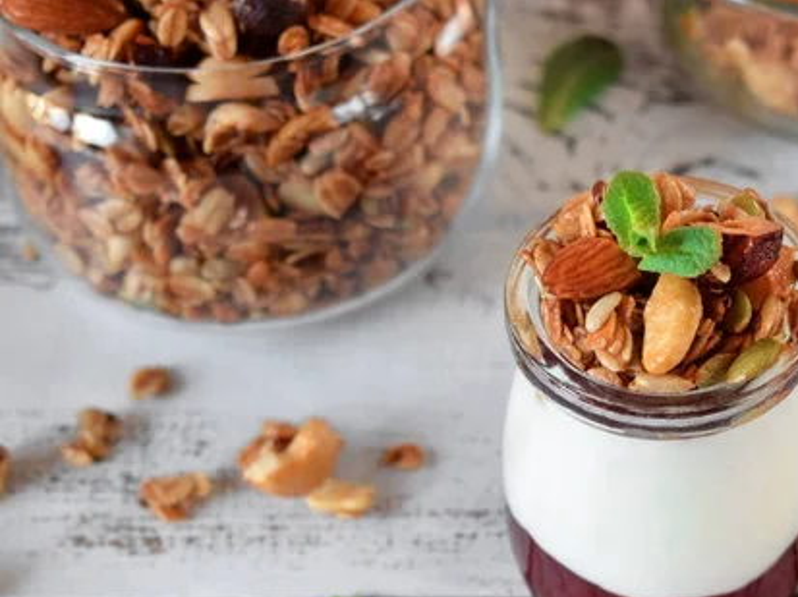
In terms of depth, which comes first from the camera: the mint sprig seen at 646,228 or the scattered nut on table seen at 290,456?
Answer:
The mint sprig.
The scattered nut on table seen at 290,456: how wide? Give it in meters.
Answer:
Approximately 0.018 meters.
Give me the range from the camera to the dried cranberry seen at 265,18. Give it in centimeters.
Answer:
Approximately 50.9 centimeters.
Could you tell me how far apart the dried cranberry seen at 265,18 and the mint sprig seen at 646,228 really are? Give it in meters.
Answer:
Approximately 0.124 meters.
